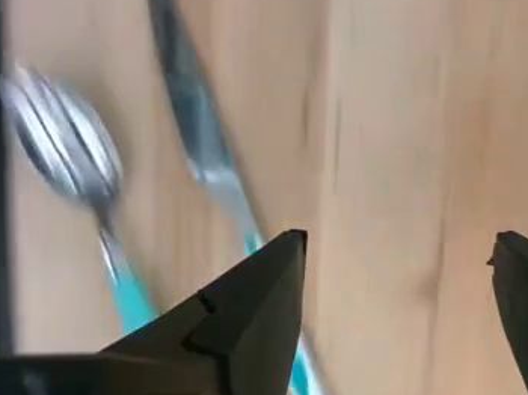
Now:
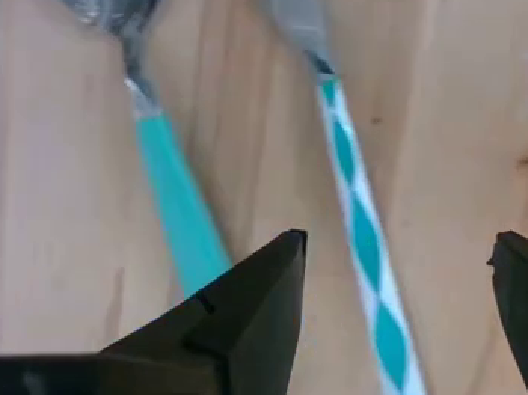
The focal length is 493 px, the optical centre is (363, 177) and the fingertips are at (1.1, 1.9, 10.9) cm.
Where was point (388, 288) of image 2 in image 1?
out of view
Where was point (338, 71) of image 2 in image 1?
[258, 222]
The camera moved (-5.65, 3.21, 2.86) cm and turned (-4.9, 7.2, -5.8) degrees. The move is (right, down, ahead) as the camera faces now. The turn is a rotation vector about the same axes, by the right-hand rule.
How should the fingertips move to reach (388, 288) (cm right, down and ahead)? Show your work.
In image 1: out of view, so can't triangulate
Depth by eye ≈ 16.4 cm
Right of the camera = (x - centre x) · depth / focal length = (388 - 363) · 16.4 / 493 = 0.8 cm
Down from the camera = (y - centre y) · depth / focal length = (288 - 177) · 16.4 / 493 = 3.7 cm
Offset = (right, down, depth) - fingertips = (0.8, 3.7, 16.4) - (1.1, 1.9, 10.9) = (-0.3, 1.8, 5.5) cm
Would closing now pinch that exact spot? no
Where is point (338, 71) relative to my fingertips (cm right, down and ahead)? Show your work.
In image 1: (258, 222)
Lens distortion: small
Without the rotation = (258, 222) rotated by (4.9, -7.2, 5.8) degrees = (190, 166)
Disparity in x = 190 - 338 = -148 px
Pixels from centre = 190 - 363 = -173 px
Depth = (focal length · move right - pixels from centre · move ahead) / disparity = (493 · (-5.65) - (-173) · 2.86) / (-148) = (-2785.45 - (-494.78)) / (-148) = -2290.67 / (-148) = 15.5 cm
Right of the camera = (x - centre x) · depth / focal length = (338 - 363) · 15.5 / 493 = -0.8 cm
Down from the camera = (y - centre y) · depth / focal length = (71 - 177) · 15.5 / 493 = -3.3 cm
Offset = (right, down, depth) - fingertips = (-0.8, -3.3, 15.5) - (1.1, 1.9, 10.9) = (-1.9, -5.2, 4.6) cm
Would closing now pinch that exact spot? no
